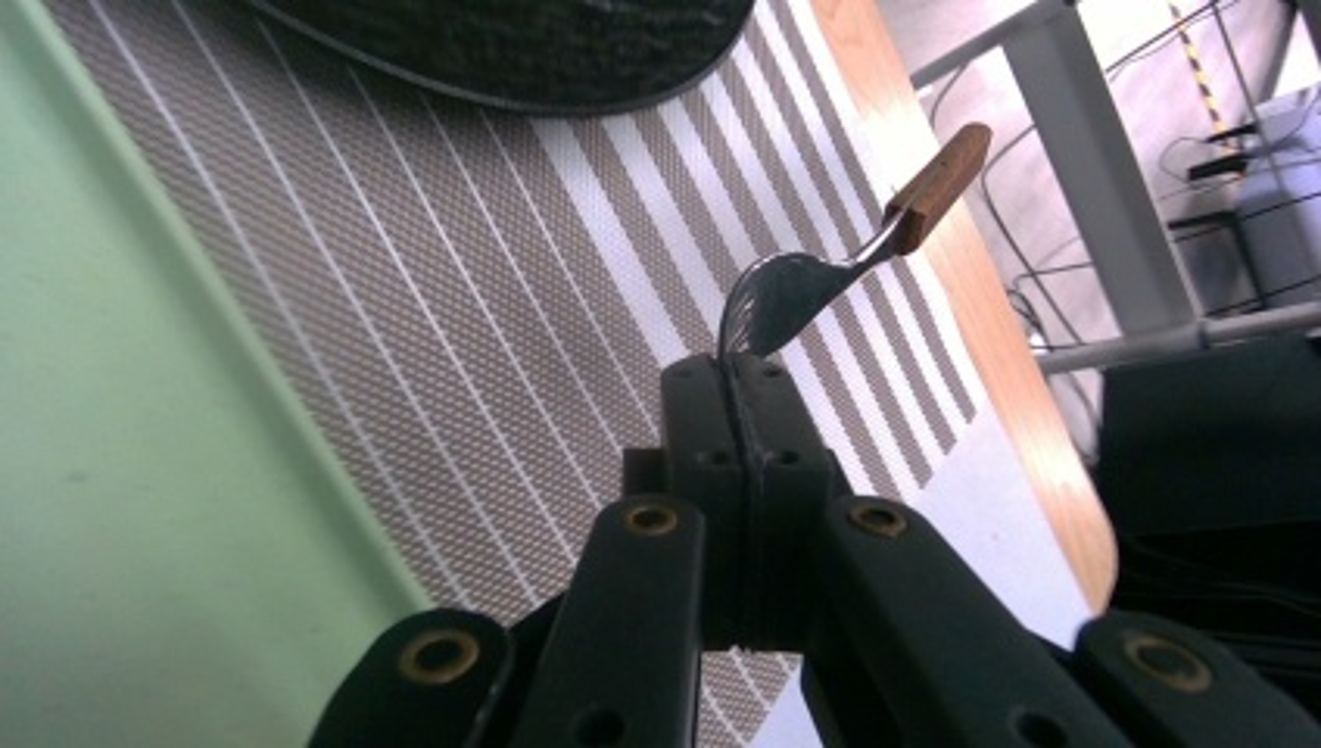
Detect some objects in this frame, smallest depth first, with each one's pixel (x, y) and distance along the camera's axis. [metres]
- green tray: [185, 559], 0.112 m
- striped woven placemat: [478, 310], 0.154 m

